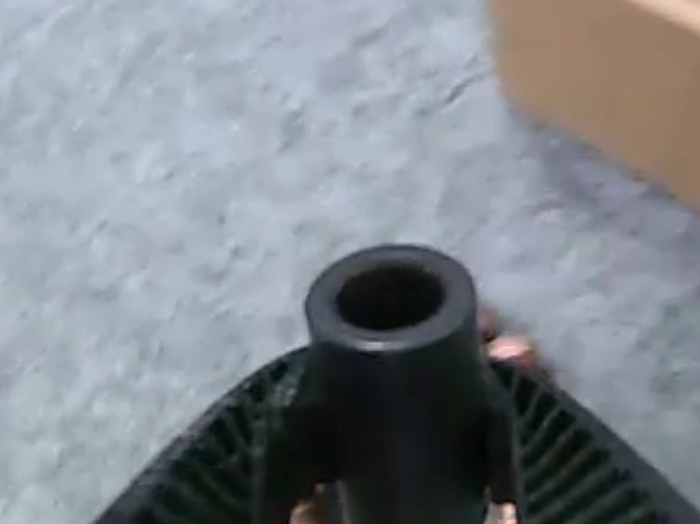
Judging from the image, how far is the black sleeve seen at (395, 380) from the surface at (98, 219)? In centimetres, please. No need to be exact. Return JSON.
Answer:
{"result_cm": 19}
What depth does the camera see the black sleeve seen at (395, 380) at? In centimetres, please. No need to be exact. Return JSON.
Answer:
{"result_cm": 11}
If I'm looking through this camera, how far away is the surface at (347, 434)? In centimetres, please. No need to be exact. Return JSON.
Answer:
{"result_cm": 12}
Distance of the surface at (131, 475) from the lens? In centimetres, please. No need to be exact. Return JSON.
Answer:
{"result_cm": 25}
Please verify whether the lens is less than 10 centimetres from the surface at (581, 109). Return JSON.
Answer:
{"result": false}
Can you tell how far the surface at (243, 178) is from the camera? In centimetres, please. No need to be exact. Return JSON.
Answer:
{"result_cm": 28}
